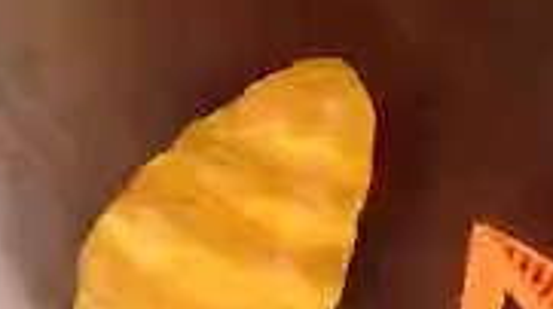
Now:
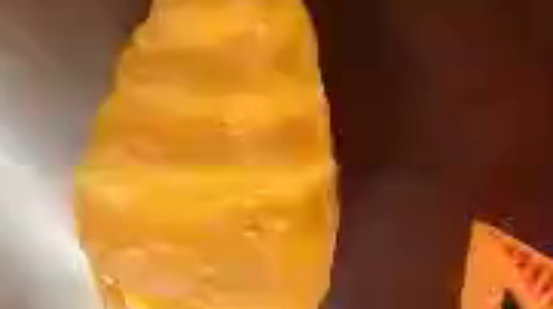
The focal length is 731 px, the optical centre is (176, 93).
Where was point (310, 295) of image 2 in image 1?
out of view
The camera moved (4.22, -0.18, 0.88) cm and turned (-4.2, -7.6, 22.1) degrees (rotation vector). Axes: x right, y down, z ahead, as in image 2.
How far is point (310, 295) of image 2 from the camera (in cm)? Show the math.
In image 1: out of view, so can't triangulate
Depth by eye ≈ 17.5 cm
